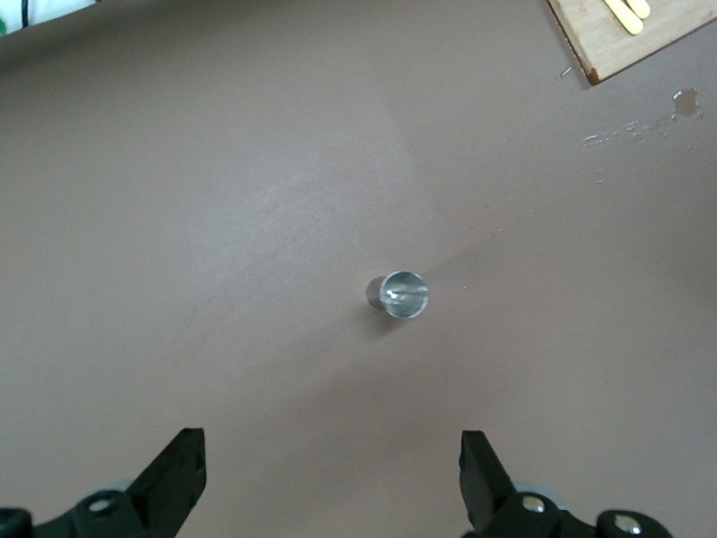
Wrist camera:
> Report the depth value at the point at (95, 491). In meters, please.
It's about 0.49 m away.
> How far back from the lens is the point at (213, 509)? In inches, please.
Somewhere near 20 in.
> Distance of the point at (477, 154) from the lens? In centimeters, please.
Approximately 57 cm.
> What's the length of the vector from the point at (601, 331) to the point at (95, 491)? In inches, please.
Around 26 in, point to point.
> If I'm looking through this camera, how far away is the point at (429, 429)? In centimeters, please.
About 55 cm.
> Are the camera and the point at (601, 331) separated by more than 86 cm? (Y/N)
N
